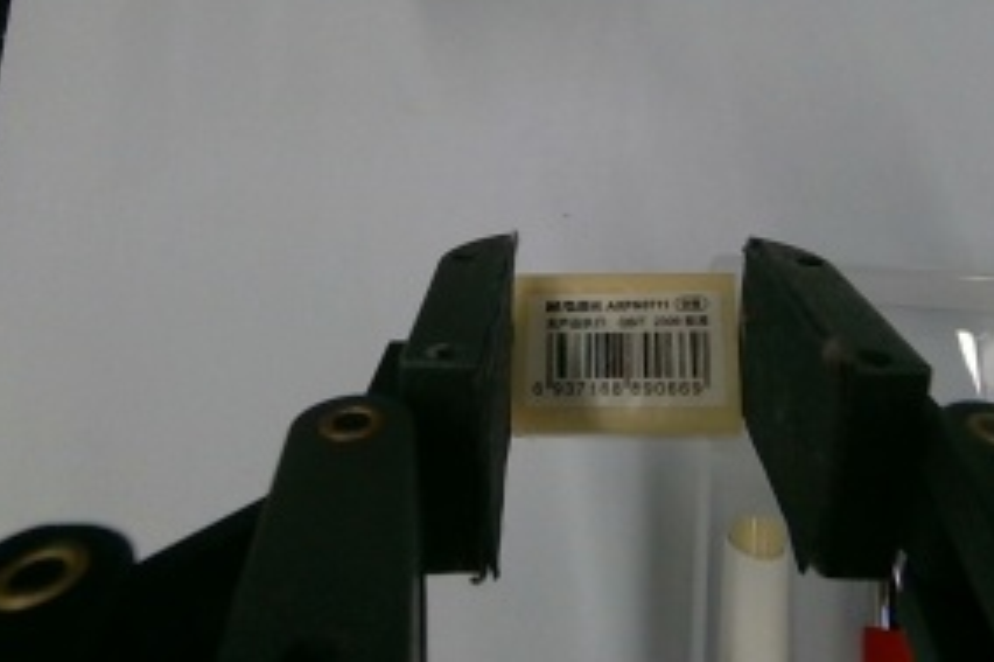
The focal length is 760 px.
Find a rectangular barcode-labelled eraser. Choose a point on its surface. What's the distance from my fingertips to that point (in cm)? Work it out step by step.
Where the fingertips would meet: at (612, 285), depth ≈ 11.2 cm
Rectangular barcode-labelled eraser: at (621, 338), depth ≈ 9.0 cm
Ahead = object depth − fingertip depth = 9.0 − 11.2 = -2.2 cm
Right of the fingertips ≈ -0.1 cm
Down from the fingertips ≈ 0.5 cm
Straight-line distance = √(ahead² + right² + down²) = √((-2.2)² + (-0.1)² + 0.5²) = 2.3 cm
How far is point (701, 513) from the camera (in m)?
0.164
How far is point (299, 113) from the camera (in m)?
0.214
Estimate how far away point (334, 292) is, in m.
0.192
